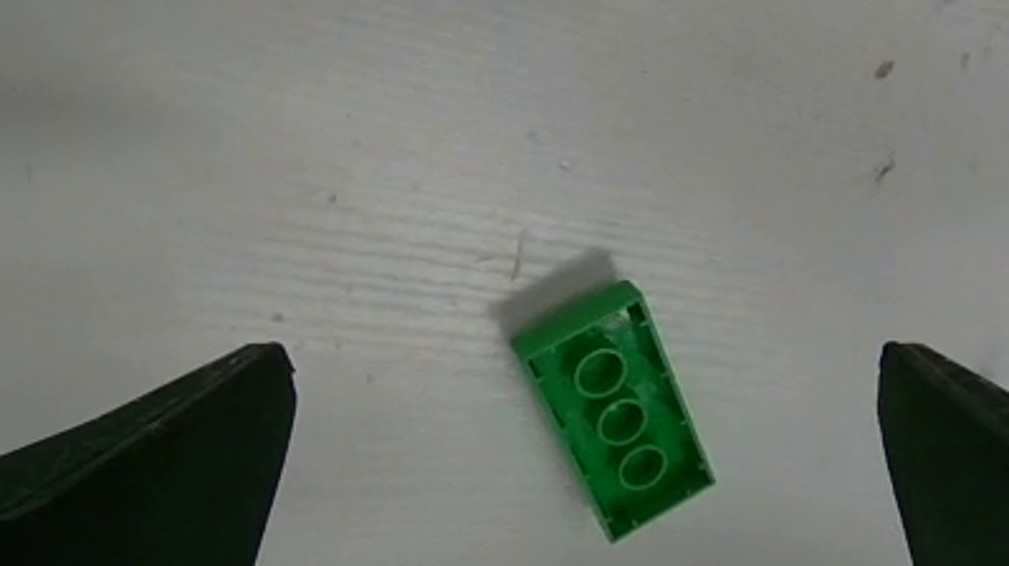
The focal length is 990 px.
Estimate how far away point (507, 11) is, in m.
0.201
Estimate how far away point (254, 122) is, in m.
0.190
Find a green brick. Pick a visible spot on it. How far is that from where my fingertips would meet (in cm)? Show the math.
Where the fingertips would meet: pixel (577, 364), depth ≈ 14.9 cm
Green brick: pixel (595, 362), depth ≈ 23.6 cm
Ahead = object depth − fingertip depth = 23.6 − 14.9 = 8.7 cm
Right of the fingertips ≈ 0.1 cm
Down from the fingertips ≈ 0.9 cm
Straight-line distance = √(ahead² + right² + down²) = √(8.7² + 0.1² + 0.9²) = 8.7 cm
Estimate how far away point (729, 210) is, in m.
0.241
